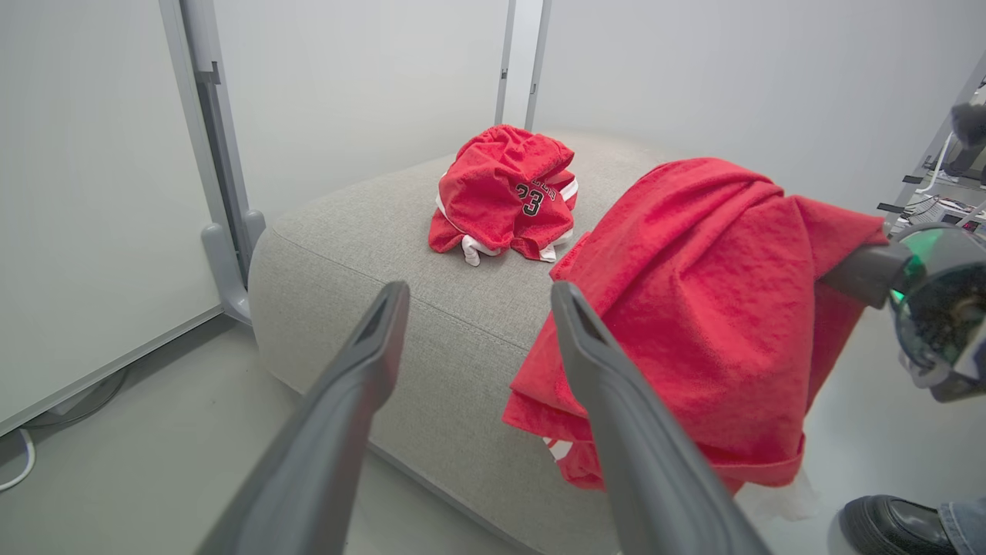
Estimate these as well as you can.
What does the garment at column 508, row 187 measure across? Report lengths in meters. 0.149m
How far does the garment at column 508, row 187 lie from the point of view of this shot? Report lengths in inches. 14.9in
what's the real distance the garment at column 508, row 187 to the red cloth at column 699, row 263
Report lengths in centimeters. 24.1cm
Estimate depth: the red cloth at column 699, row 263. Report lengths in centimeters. 16.3cm
